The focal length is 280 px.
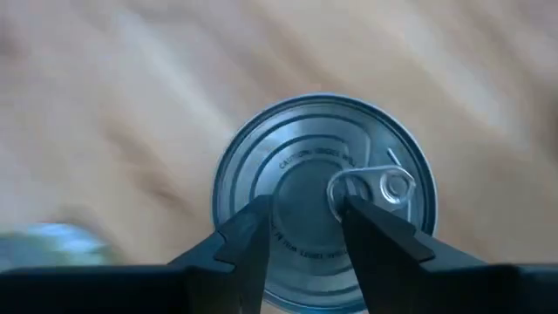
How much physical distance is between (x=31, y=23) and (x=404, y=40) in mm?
201

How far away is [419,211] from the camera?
0.127 m

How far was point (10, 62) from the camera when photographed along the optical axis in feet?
0.523

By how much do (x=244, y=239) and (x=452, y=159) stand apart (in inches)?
4.33

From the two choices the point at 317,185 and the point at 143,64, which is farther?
the point at 143,64

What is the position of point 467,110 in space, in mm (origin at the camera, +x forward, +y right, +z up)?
(131, 85, 22)

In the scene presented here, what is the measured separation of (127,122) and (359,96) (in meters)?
0.122

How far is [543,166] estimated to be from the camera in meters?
0.127

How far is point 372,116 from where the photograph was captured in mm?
128

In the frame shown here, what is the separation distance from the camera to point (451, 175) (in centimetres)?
13.2

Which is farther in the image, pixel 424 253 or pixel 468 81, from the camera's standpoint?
pixel 468 81

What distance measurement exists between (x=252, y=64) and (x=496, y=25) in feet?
0.379

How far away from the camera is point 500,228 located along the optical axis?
130 millimetres

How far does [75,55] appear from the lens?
0.155m

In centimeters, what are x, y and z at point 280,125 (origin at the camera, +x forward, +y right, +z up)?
(12.6, -0.2, 1.5)

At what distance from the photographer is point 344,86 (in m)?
0.138

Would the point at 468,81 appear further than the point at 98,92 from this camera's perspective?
No

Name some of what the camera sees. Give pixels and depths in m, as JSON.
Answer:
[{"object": "silver-lidded can", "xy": [324, 196], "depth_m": 0.125}]
